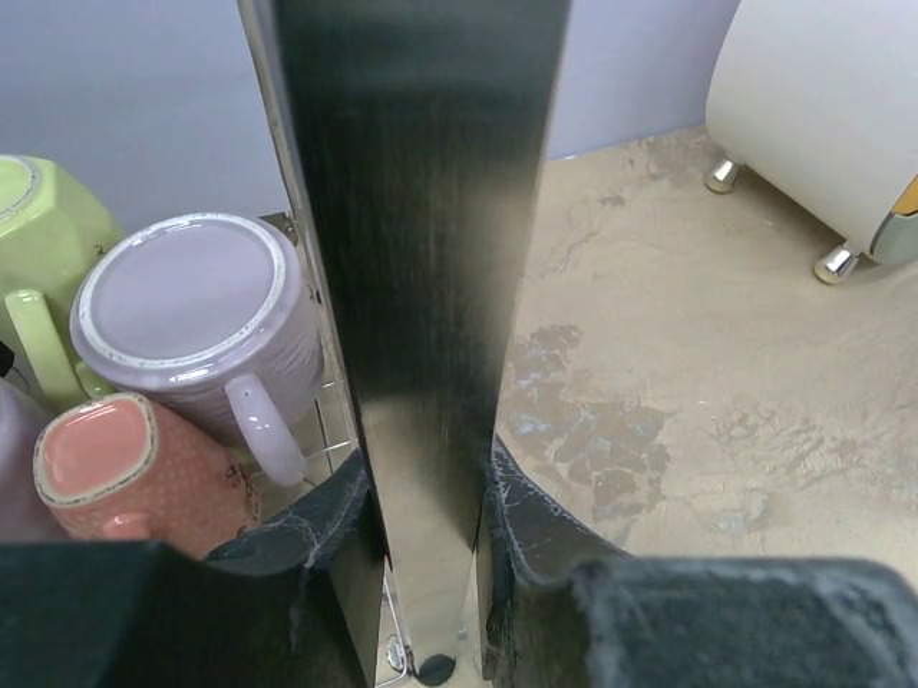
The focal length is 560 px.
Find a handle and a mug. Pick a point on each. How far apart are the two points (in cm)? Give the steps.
Handle: at (273, 445), depth ≈ 23.1 cm
Mug: at (195, 316), depth ≈ 24.1 cm
Offset in the image plane ≈ 6.6 cm
Depth offset = 24.1 − 23.1 = 1.0 cm
Total distance = √(offset in the image plane² + depth offset²) = √(6.6² + 1.0²) = 6.7 cm
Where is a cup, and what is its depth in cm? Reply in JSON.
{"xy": [55, 228], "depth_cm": 24.8}
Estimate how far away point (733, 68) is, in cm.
40.6
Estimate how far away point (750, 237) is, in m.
0.473
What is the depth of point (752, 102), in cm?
40.7
